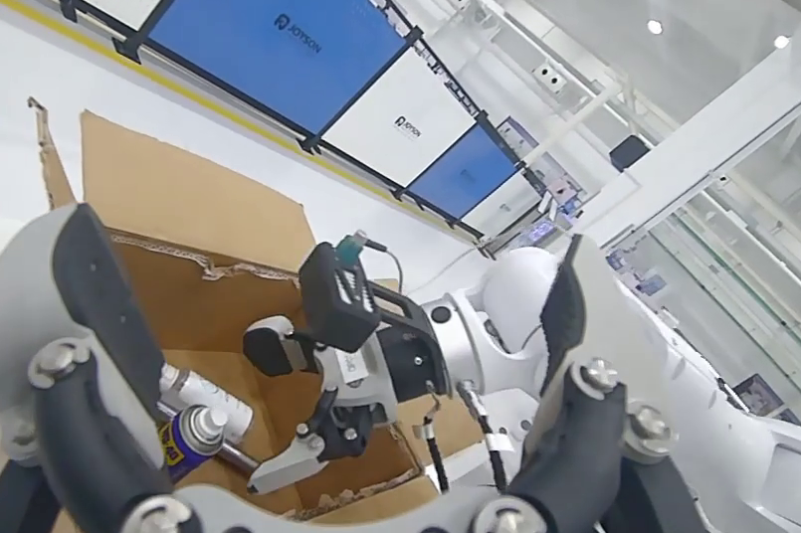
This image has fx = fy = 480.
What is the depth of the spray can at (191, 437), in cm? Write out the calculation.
True size ≈ 4.2 cm
Edges: (176, 416), (207, 459)
Size in the image = sqrt((207 - 176)^2 + (459 - 416)^2) = 53 px
Distance = focal length * true size / size in the image = 480 * 4.2 / 53 = 38.0 cm
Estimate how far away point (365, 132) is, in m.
3.81
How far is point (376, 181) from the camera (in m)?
4.47
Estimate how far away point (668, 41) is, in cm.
735.5
